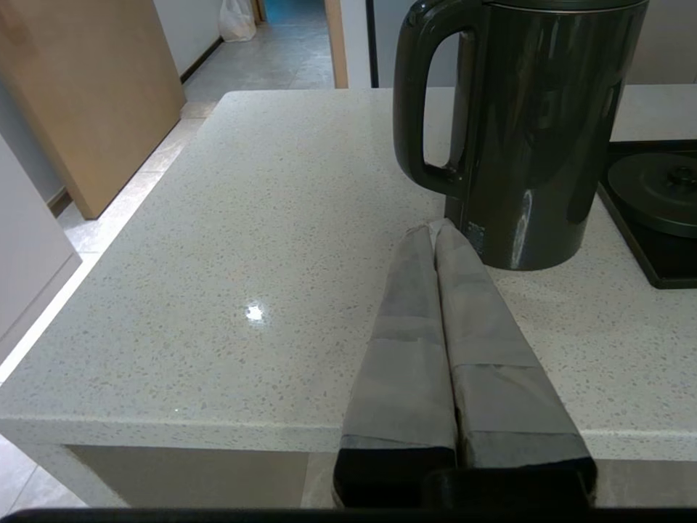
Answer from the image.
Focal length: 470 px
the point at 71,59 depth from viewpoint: 87 inches
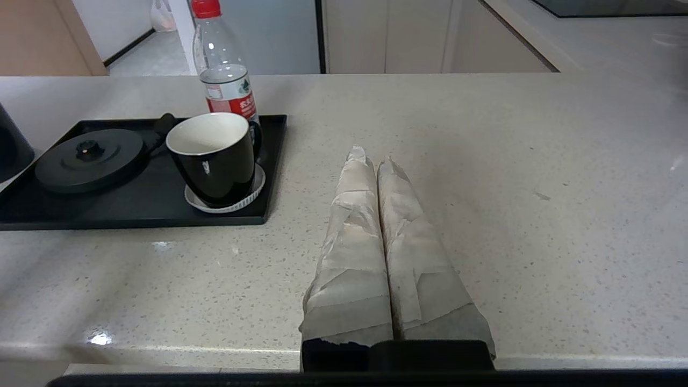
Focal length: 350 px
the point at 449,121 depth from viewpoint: 22 inches
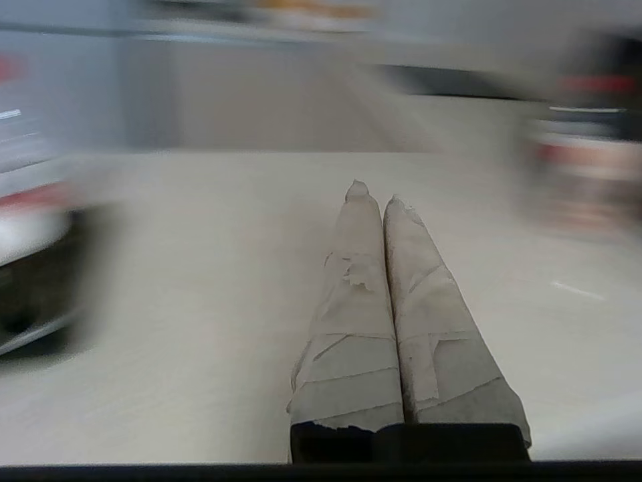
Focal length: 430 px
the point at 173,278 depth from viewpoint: 18 inches
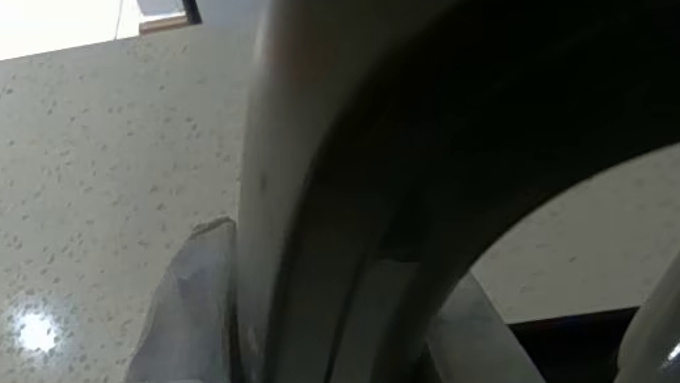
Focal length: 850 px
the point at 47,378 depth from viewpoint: 14 inches
